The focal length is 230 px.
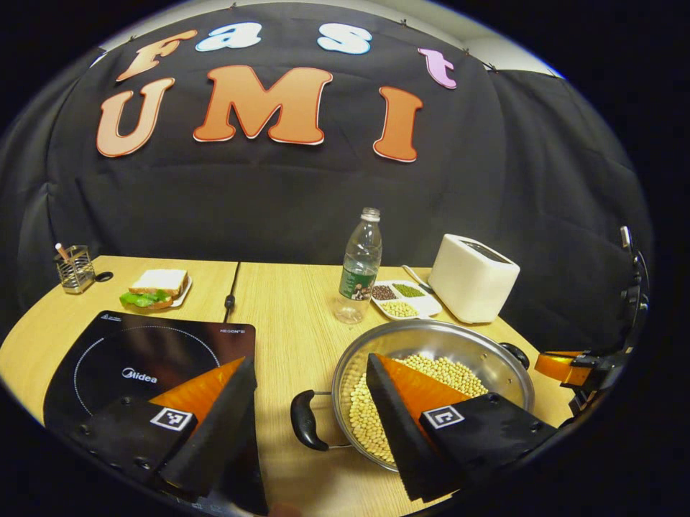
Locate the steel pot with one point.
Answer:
(492, 358)

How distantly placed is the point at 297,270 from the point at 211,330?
0.34 meters

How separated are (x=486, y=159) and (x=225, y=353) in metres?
1.04

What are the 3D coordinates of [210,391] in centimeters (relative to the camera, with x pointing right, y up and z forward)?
(-6.5, -7.9, 8.4)

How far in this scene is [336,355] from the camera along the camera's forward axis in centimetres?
31.2

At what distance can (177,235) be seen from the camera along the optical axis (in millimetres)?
543

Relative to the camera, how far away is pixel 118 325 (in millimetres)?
176

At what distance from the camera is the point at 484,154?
27.48 inches

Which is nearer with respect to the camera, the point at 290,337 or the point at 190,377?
the point at 190,377

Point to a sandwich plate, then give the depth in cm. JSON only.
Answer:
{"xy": [155, 289], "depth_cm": 30.3}

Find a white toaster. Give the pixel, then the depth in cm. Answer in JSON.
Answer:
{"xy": [471, 276], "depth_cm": 40.9}

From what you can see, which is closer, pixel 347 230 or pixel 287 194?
pixel 287 194

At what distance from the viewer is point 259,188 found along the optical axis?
1.855ft

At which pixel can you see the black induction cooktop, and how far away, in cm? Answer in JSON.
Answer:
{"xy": [146, 358], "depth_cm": 15.5}

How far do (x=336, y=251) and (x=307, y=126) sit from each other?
0.43m

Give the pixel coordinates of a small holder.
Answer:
(75,269)

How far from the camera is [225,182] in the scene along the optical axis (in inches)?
20.70

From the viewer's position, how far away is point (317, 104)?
49.6 cm

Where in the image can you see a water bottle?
(360, 269)

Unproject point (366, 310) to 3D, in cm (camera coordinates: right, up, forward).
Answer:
(4.2, -10.6, 40.6)

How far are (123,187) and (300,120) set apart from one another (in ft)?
1.92

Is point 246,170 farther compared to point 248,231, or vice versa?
point 248,231

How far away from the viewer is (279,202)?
23.68 inches
